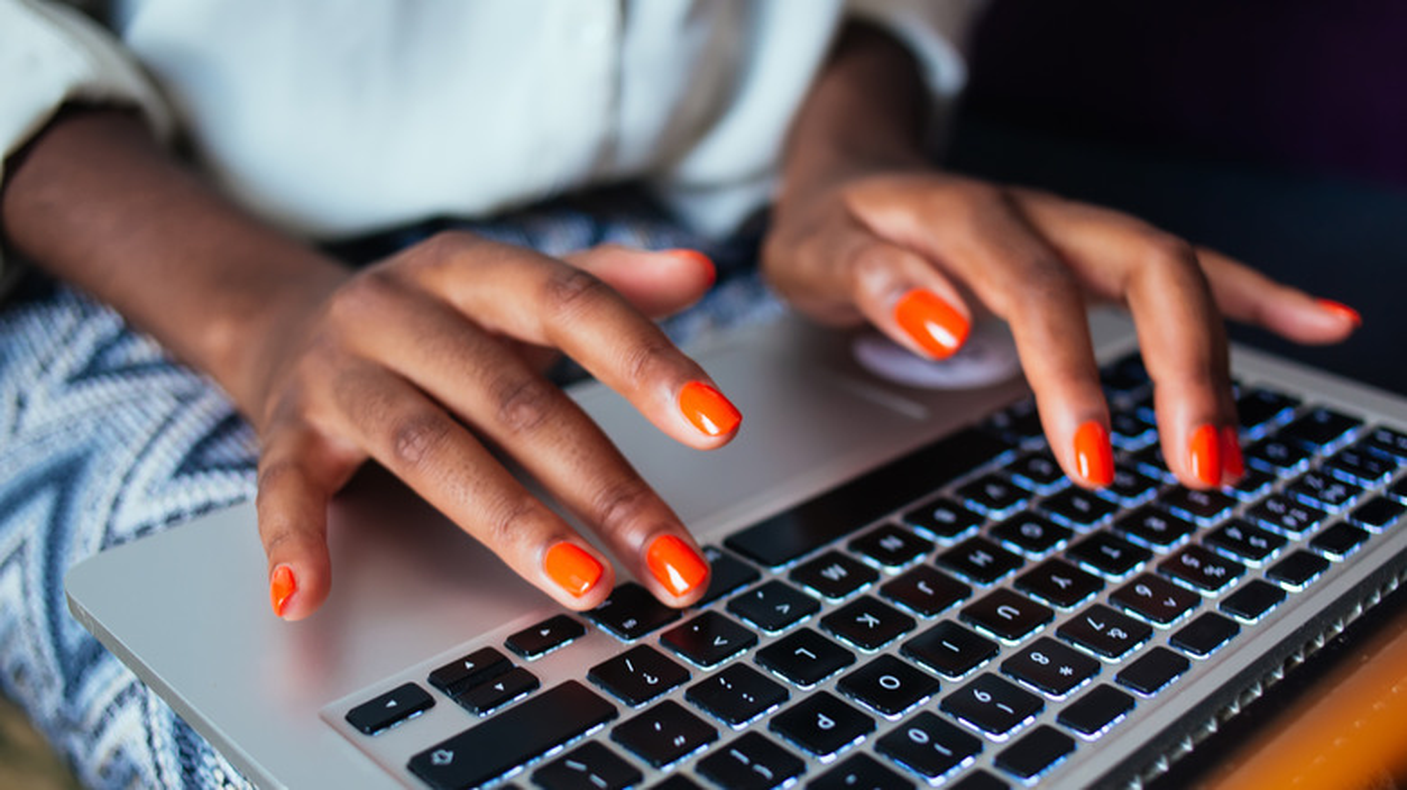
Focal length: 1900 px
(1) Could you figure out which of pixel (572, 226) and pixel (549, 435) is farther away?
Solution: Pixel (572, 226)
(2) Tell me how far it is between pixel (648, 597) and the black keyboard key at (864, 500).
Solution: About 93 mm
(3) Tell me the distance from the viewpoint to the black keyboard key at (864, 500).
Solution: About 628 mm
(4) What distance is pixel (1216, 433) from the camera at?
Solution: About 632 mm
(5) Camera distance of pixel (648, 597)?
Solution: About 573 mm
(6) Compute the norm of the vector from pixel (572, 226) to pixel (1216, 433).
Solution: About 319 mm
